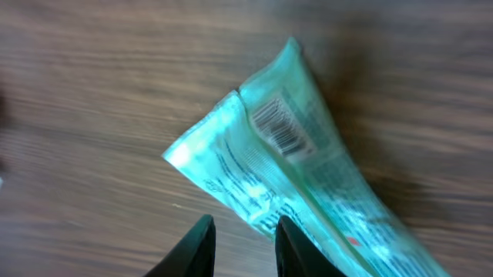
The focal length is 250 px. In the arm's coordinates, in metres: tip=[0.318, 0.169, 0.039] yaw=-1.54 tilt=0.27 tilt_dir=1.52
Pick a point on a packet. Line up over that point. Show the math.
Packet: pixel (263, 155)
Going straight down, the gripper lands at: (265, 172)
Error right in the image ≈ -0.002 m
Error up in the image ≈ 0.010 m
Image right, in the arm's axes = (cos(yaw), sin(yaw)) = (cos(-1.54), sin(-1.54)) = (0.031, -1.000)
Image up, in the arm's axes = (-sin(yaw), cos(yaw)) = (1.000, 0.031)
Move = error right × image right + error up × image up = -0.002 × (0.031, -1.000) + 0.010 × (1.000, 0.031) = (0.010, 0.002) m
Goal = tip + move = (0.318, 0.169) + (0.010, 0.002) = (0.328, 0.171) m
Distance to move = √(0.010² + 0.002²) = 0.010 m
Lined up to begin with (within 0.02 m)? 0.010 < 0.02, so yes
